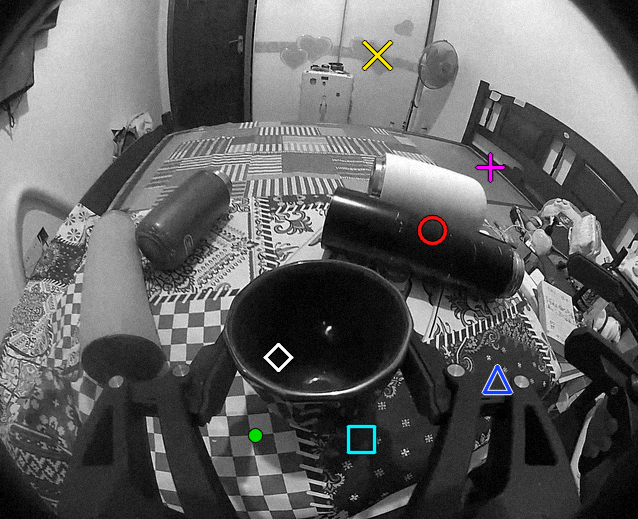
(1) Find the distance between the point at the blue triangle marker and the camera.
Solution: 6.1 inches
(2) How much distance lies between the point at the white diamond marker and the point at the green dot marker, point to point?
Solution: 2.7 inches
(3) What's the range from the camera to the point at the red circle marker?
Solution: 7.7 inches
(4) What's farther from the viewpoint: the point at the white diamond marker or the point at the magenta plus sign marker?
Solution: The point at the magenta plus sign marker
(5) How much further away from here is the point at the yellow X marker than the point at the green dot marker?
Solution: 54.2 inches
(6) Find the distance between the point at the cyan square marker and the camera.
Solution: 5.0 inches
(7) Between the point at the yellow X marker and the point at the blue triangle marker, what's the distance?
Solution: 89.6 inches
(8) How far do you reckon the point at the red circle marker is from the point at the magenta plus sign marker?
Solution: 58.5 inches
